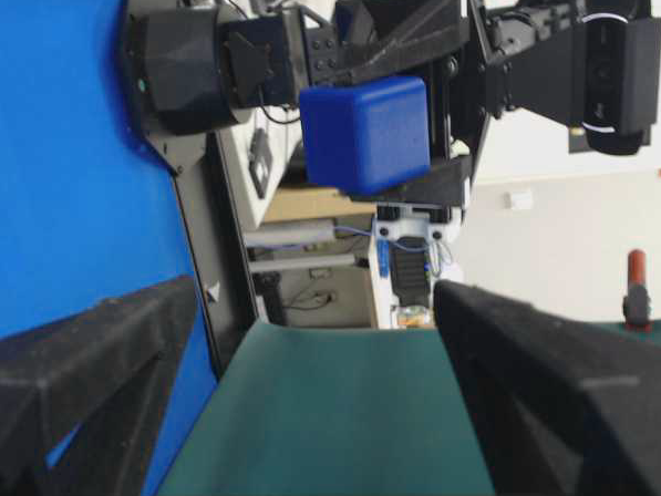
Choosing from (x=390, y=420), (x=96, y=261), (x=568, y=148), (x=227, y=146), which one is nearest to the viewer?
(x=96, y=261)

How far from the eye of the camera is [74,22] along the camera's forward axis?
0.615m

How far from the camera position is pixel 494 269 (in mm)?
3368

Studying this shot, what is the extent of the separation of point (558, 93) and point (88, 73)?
42.2 cm

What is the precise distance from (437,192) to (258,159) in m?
0.907

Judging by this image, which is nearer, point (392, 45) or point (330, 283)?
point (392, 45)

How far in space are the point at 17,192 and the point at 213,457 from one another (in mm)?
353

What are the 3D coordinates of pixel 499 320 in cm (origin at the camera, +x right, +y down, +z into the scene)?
(2.8, 1.2, 11.8)

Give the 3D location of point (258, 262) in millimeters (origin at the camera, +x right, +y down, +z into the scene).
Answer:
(-254, 53, 2535)

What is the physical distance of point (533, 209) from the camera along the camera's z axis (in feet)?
10.850

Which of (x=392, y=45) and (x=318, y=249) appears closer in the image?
(x=392, y=45)

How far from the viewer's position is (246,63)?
0.725 metres

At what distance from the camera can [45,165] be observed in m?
0.563

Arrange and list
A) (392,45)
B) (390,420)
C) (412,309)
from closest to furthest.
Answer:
(392,45), (390,420), (412,309)

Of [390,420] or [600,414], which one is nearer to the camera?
[600,414]

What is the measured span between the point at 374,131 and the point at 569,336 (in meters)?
0.182

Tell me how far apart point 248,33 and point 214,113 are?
0.086 metres

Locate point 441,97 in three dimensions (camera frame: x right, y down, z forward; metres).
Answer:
(0.056, -0.076, 0.365)

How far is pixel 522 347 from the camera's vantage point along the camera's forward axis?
106 millimetres

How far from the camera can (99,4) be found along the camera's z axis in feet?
2.146

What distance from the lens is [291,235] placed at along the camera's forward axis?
8.861ft

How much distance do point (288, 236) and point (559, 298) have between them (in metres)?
1.409

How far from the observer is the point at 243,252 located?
952mm
